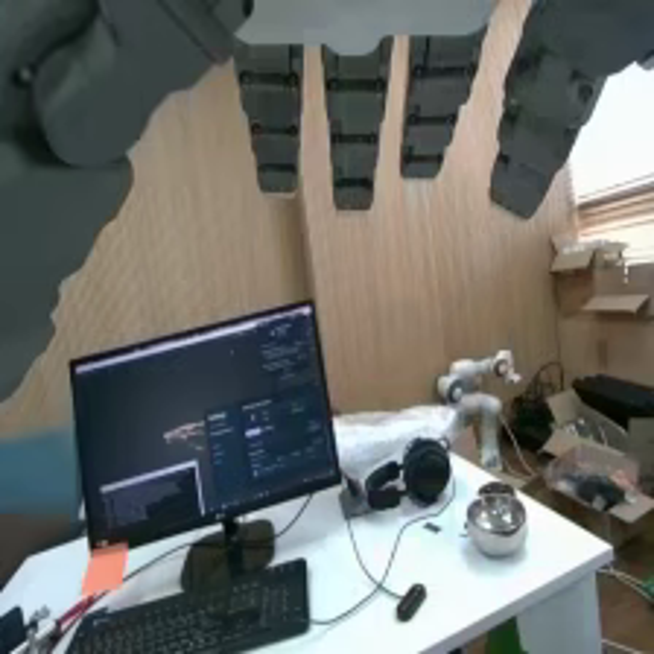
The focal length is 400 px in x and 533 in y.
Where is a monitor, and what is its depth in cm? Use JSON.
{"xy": [205, 424], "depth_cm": 87.4}
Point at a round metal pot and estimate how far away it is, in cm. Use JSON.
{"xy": [497, 521], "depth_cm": 74.7}
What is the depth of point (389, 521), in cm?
90.2
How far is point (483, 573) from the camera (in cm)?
70.2
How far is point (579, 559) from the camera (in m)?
0.69
